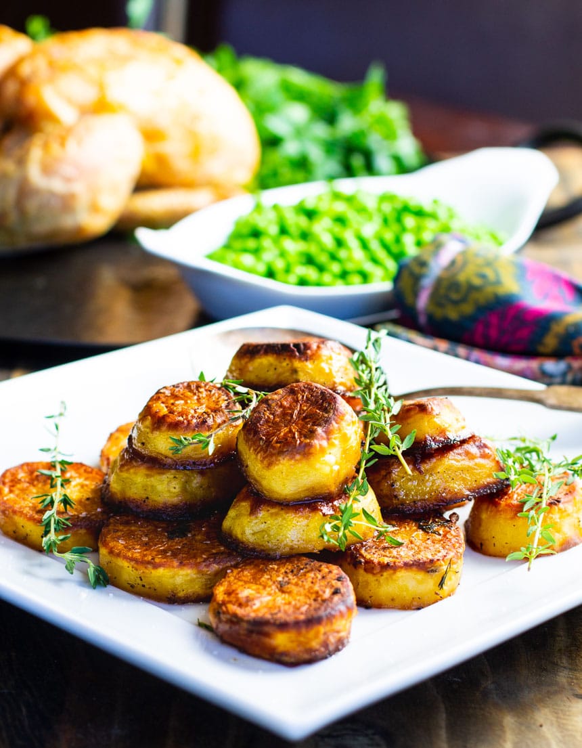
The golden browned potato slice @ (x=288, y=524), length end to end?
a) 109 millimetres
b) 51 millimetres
b
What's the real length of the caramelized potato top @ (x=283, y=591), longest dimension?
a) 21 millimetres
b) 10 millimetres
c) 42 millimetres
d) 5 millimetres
c
